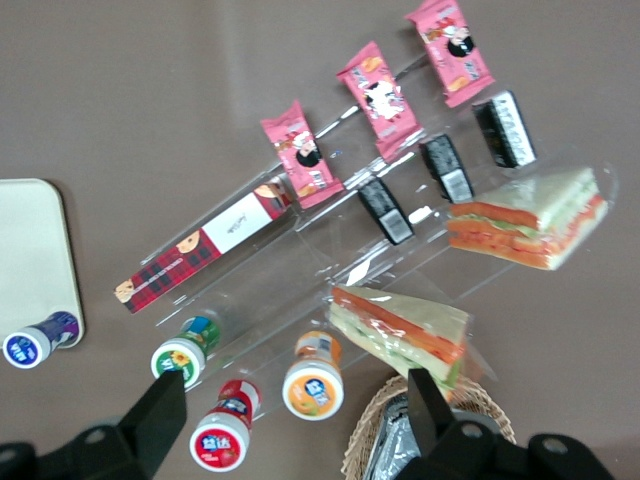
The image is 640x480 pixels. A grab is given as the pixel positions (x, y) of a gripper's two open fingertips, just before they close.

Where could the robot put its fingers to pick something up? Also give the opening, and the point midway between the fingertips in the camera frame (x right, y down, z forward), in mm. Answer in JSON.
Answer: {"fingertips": [[354, 118], [402, 87]], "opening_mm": 69, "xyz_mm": [68, -172, 480]}

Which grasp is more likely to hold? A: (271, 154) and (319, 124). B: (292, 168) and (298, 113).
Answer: A

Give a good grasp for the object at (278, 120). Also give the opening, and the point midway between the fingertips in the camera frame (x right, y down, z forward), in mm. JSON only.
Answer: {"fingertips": [[262, 136], [328, 149]], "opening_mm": 87, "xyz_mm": [-37, -126, 497]}

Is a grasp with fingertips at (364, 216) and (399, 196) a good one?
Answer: Yes

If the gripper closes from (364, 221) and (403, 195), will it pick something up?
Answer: Yes

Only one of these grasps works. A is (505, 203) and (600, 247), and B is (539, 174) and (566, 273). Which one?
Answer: B

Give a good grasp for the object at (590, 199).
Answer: [[564, 165], [580, 254]]

